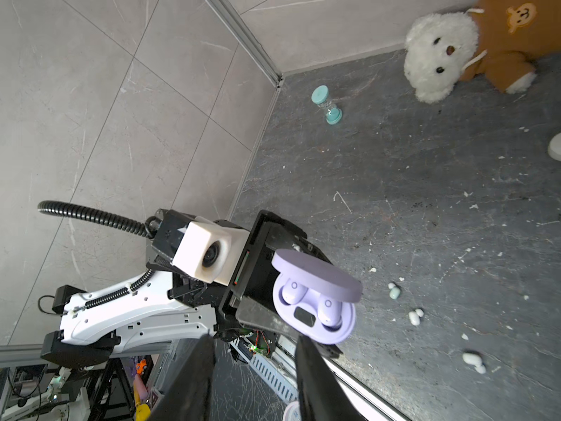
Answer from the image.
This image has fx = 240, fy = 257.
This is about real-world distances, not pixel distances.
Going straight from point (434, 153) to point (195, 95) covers 26 in.
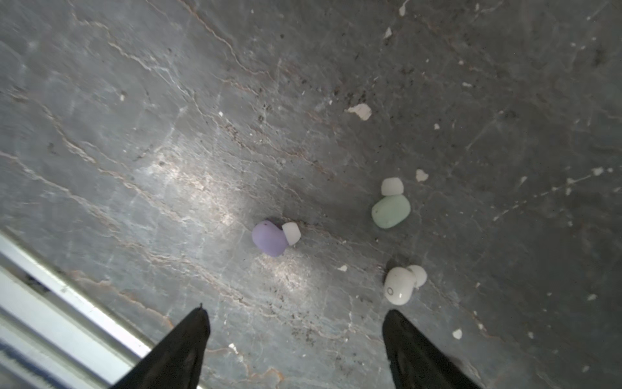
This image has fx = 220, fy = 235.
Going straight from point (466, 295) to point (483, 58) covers 5 in.
